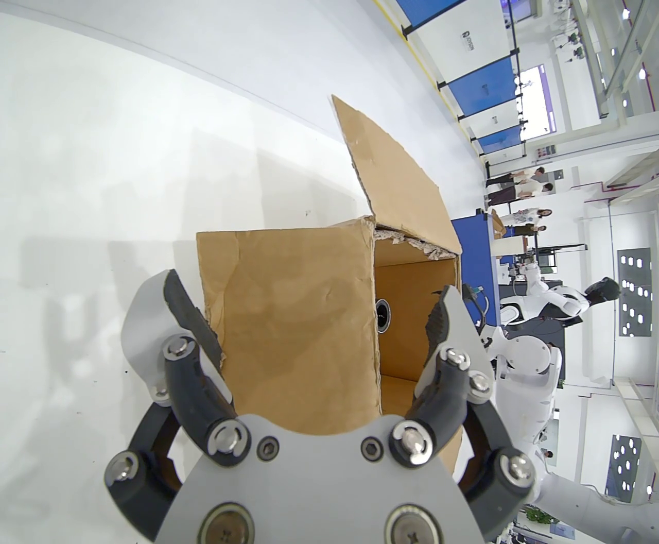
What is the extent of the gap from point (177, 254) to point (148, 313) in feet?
0.518

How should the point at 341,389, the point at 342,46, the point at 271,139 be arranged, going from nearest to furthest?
the point at 341,389, the point at 271,139, the point at 342,46

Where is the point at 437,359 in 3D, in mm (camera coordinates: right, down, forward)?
(42, 29, 87)

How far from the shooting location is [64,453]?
0.498ft

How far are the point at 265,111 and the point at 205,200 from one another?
161 millimetres

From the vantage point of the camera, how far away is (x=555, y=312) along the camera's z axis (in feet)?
6.319

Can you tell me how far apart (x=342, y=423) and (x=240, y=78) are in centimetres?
142.3

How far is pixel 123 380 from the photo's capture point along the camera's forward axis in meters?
0.185

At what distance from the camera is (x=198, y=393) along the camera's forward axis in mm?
71

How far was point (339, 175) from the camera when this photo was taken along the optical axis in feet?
1.425

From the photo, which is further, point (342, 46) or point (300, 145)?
point (342, 46)

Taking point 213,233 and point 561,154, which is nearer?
point 213,233

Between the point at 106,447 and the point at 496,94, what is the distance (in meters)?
5.761

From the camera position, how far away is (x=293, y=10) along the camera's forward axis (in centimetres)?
137.1

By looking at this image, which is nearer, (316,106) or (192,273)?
(192,273)

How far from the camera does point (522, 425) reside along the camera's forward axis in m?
0.430

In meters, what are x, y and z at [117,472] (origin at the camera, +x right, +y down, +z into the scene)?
(-0.056, 0.054, 0.063)

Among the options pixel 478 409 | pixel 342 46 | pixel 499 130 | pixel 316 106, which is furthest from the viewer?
pixel 499 130

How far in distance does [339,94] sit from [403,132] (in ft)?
3.614

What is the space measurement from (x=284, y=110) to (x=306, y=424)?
151.0cm

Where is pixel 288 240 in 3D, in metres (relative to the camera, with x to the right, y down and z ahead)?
(-0.021, -0.025, 0.163)

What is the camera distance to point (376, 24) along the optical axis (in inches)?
87.24

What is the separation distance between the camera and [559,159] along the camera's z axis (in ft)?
17.732
